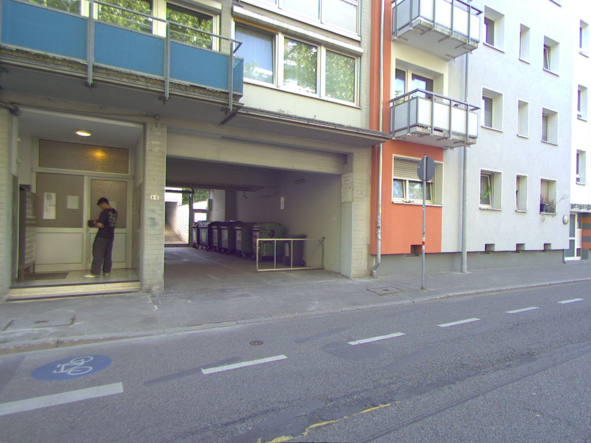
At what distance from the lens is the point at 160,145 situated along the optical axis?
770cm

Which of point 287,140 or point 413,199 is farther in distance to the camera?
point 413,199

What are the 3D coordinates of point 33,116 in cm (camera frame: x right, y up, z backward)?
(-504, 195, -728)

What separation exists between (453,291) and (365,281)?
2105 millimetres

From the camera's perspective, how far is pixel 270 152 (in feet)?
31.1

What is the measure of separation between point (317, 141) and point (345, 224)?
2361 millimetres

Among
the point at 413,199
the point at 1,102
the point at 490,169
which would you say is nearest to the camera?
the point at 1,102

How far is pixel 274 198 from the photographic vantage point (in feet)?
48.5

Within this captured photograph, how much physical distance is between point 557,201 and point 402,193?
8594mm

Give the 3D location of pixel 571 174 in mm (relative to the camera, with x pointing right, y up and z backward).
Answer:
(12151, 1977, -15465)

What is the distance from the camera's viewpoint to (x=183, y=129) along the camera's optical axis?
834 cm

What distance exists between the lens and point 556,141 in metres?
14.7

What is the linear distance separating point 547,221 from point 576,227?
339 centimetres

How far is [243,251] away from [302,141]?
6.65 meters

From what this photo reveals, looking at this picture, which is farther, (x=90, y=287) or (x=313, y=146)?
(x=313, y=146)

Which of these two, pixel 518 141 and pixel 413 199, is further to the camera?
pixel 518 141

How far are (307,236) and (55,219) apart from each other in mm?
7089

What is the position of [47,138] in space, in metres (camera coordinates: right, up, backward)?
(-5.88, 1.89, -8.94)

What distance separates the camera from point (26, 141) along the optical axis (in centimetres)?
857

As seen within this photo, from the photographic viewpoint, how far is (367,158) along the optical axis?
10255 mm

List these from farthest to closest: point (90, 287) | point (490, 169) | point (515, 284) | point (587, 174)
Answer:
1. point (587, 174)
2. point (490, 169)
3. point (515, 284)
4. point (90, 287)

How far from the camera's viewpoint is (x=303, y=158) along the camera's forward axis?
9922 mm

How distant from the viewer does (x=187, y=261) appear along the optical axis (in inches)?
486
